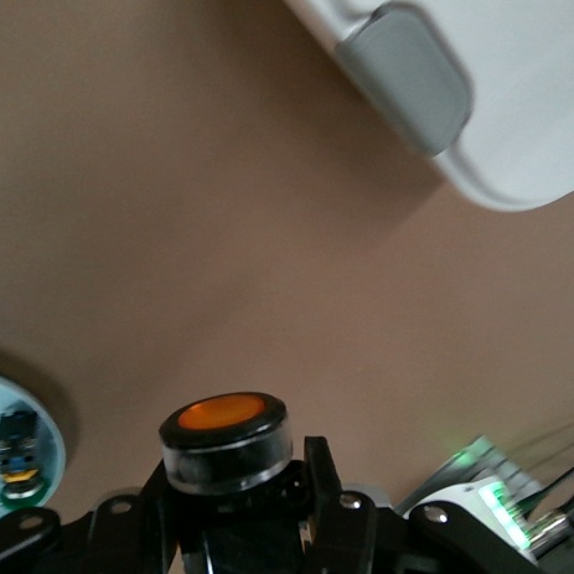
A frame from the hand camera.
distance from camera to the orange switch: 12.1 centimetres.
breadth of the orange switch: 3.4 centimetres.
